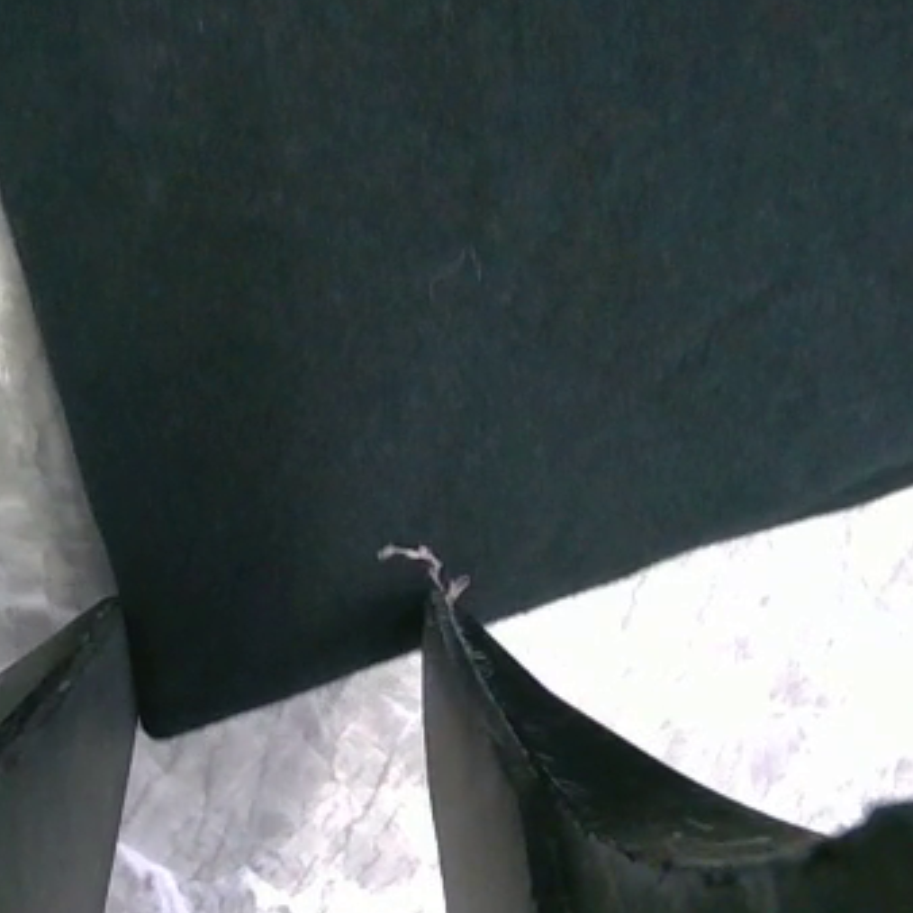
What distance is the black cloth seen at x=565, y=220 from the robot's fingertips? I'd put it at 6.9 cm.
